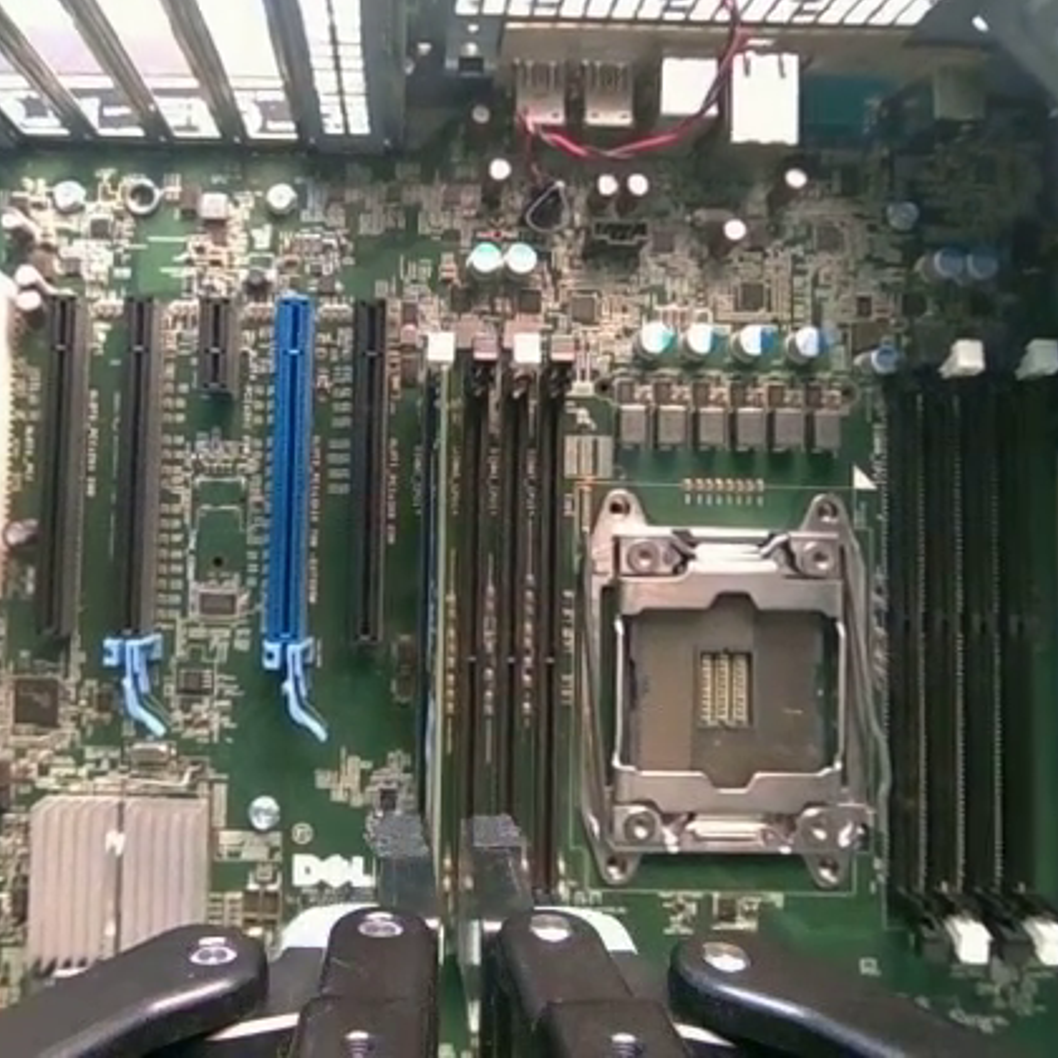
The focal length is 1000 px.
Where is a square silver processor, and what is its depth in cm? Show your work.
Location: (729, 699)
Opposite edges: (726, 852), (733, 530)
Size in pixels = √((733 − 726)² + (852 − 530)²) = 322 px
True size ≈ 8.4 cm
Distance from the camera = focal length × true size ÷ size in pixels = 1000 × 8.4 ÷ 322 = 26.1 cm
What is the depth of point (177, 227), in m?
0.272
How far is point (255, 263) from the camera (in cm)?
27.2
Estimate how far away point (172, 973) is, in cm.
8.3
